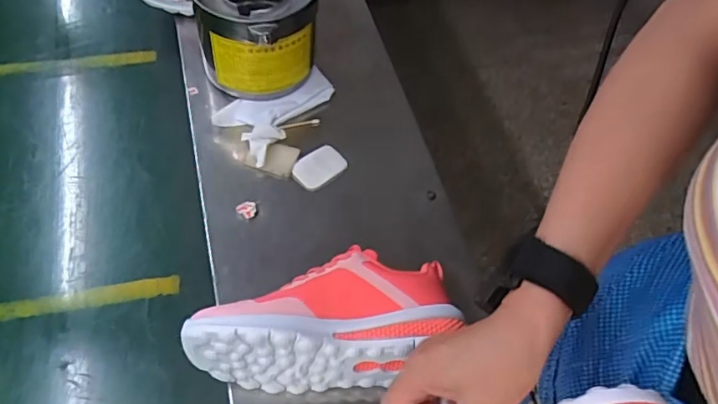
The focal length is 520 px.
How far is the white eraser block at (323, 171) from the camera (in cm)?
59.2
